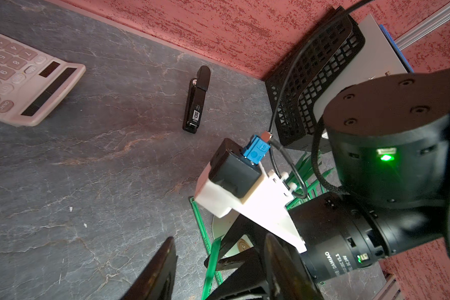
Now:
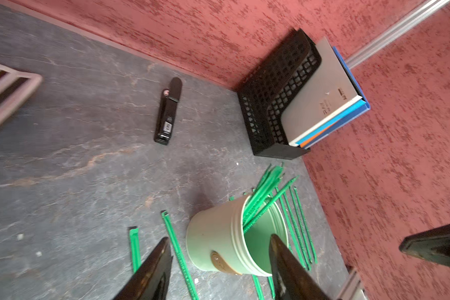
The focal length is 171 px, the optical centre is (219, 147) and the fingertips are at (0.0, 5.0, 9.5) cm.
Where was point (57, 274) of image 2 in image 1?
[100, 245]
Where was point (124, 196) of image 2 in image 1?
[156, 179]
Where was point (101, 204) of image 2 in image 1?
[135, 186]
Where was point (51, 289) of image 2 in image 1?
[95, 257]
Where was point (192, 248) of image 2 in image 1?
[218, 235]
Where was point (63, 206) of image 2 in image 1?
[104, 185]
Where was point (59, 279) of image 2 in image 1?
[101, 249]
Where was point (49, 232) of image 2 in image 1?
[93, 207]
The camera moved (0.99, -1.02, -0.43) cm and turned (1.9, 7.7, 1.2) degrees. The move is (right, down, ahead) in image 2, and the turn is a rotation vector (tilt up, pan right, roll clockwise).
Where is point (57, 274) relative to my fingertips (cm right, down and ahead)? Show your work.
In image 1: (100, 245)
Lens distortion: small
Without the rotation = (100, 245) rotated by (-1.9, -7.7, -1.2) degrees = (61, 268)
Shift in y = 268 - 274 = -6 px, too small to triangulate
Depth by eye ≈ 21.5 cm
Right of the camera ≈ -20.5 cm
Down from the camera ≈ 15.1 cm
Offset = (right, down, depth) - fingertips = (-20.5, 15.1, 21.5) - (0.0, 5.0, 9.5) = (-20.5, 10.1, 12.0) cm
Between the fingers? no
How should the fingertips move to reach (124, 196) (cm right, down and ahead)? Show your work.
In image 1: (156, 179)
Lens distortion: small
Without the rotation = (156, 179) rotated by (-1.9, -7.7, -1.2) degrees = (129, 189)
Shift in y = 189 - 196 = -7 px, too small to triangulate
Depth by eye ≈ 29.6 cm
Right of the camera ≈ -16.4 cm
Down from the camera ≈ 7.9 cm
Offset = (right, down, depth) - fingertips = (-16.4, 7.9, 29.6) - (0.0, 5.0, 9.5) = (-16.4, 2.9, 20.1) cm
Between the fingers? no
